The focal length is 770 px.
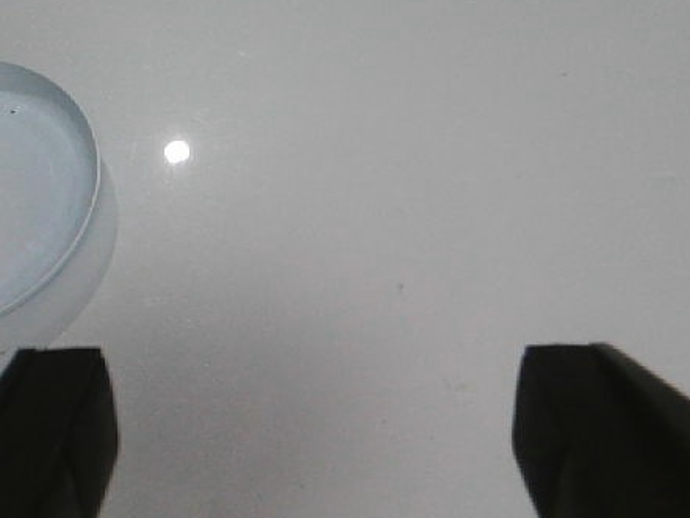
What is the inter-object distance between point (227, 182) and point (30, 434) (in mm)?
385

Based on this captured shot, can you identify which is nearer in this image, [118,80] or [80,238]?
[80,238]

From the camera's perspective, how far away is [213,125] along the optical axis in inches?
18.97

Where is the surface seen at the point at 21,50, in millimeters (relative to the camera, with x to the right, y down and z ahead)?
(-217, -139, 499)

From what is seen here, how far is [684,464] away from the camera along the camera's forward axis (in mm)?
84

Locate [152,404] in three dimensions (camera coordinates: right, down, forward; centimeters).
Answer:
(-10.2, 7.7, 41.2)

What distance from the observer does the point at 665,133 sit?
0.494 meters

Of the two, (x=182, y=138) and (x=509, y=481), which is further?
(x=182, y=138)

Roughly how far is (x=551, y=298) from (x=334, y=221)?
13.0 centimetres

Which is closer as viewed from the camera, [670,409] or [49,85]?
[670,409]

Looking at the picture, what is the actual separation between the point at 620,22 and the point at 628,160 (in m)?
0.109

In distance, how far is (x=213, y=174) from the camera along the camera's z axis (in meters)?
0.468

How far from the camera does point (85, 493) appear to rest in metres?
0.096

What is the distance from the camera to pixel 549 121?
1.621ft

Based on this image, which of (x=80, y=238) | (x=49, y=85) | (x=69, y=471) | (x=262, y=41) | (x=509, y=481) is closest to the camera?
(x=69, y=471)

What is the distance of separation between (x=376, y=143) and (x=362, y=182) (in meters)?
0.030

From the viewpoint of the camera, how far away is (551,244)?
1.509 ft

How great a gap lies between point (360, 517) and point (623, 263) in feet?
0.677

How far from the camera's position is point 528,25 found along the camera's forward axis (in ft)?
1.719

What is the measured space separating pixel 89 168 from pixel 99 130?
0.095ft

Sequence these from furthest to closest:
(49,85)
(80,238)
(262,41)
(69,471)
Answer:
(262,41) > (49,85) > (80,238) > (69,471)

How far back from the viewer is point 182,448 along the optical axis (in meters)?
0.404

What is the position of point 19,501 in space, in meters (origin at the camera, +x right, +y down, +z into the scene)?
(-0.033, 0.024, 0.079)
